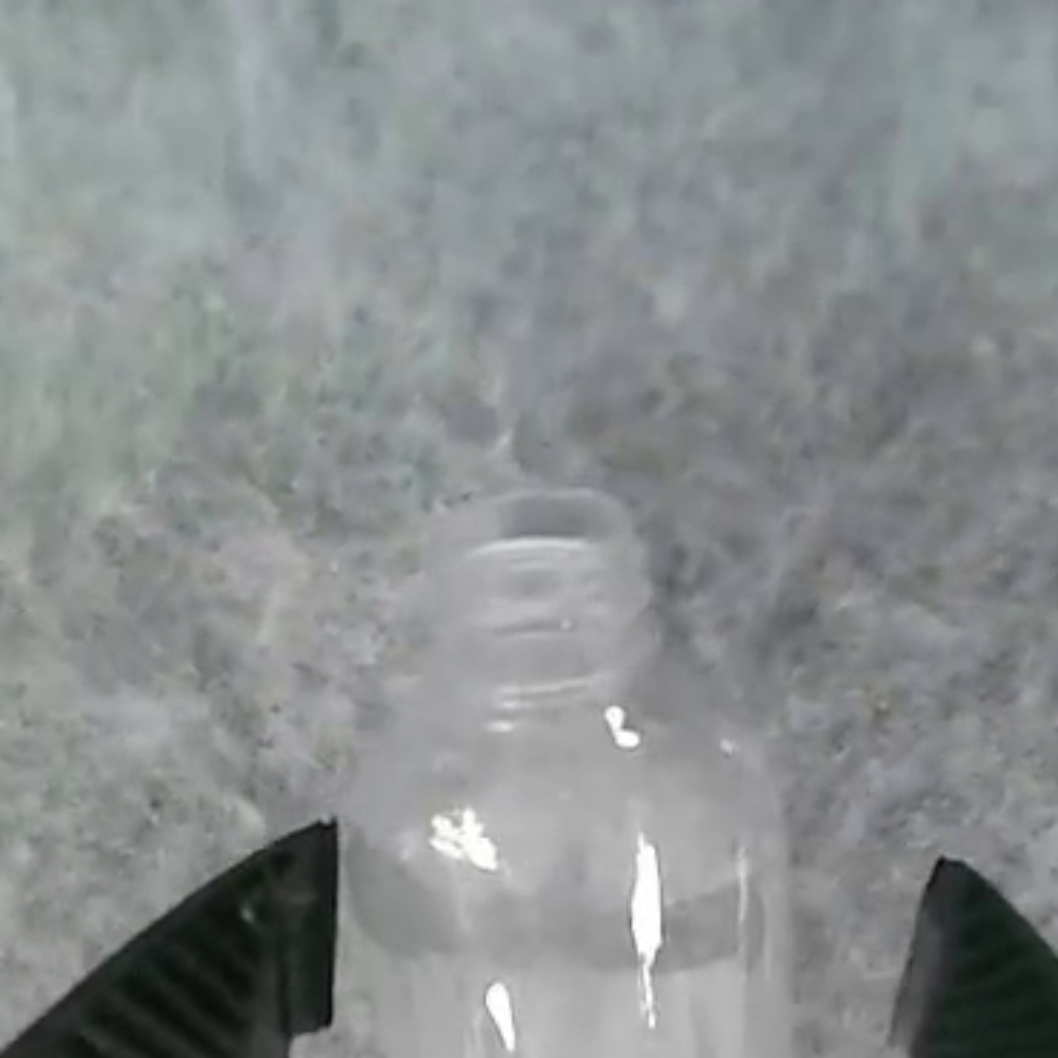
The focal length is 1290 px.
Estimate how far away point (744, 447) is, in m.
0.125
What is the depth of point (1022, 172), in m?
0.112
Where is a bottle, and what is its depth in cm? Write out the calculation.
Pixel: (567, 853)
Edges: (355, 935), (786, 914)
Apparent size = √((786 − 355)² + (935 − 914)²) = 432 px
Real size ≈ 4.8 cm
Distance from the camera = focal length × real size ÷ apparent size = 1290 × 4.8 ÷ 432 = 14.3 cm
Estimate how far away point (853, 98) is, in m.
0.111
